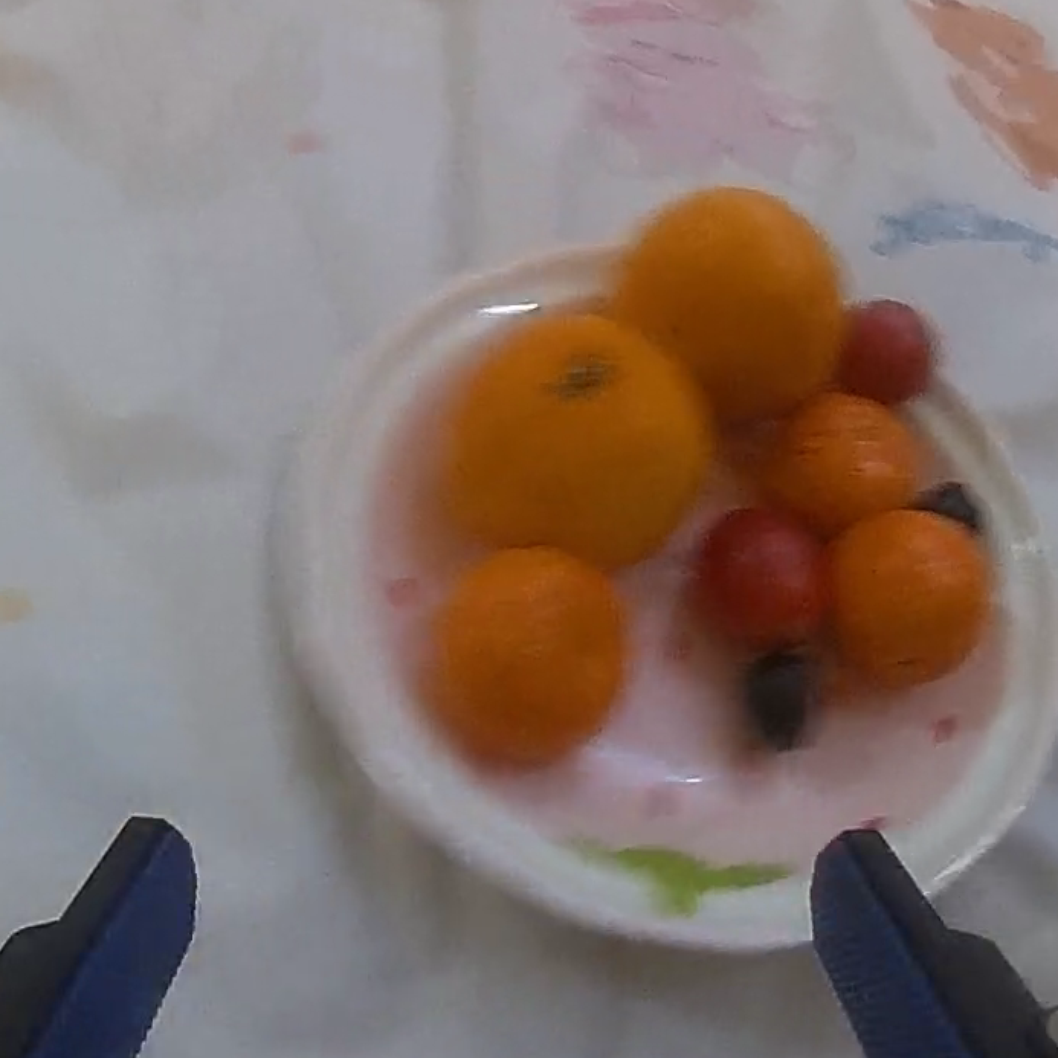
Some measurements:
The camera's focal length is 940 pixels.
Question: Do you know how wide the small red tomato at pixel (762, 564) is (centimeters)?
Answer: Around 3.2cm.

